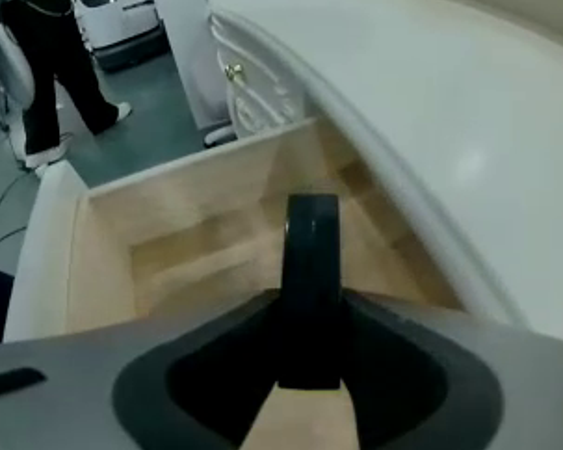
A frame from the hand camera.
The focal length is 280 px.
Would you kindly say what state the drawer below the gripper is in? Pulled open
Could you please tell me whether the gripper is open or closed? The gripper appears to be closed.
How far back from the lens is the point at x=188, y=188? 23.7 cm
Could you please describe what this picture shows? A dark gripper is held over an open, light wood-lined drawer in a piece of white furniture, with a person in dark trousers and white shoes standing in the background.
what's the real distance the drawer at x=181, y=242 to the point at x=190, y=136 111.5 cm
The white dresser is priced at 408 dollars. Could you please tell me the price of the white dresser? The white dresser is priced at 408 dollars.
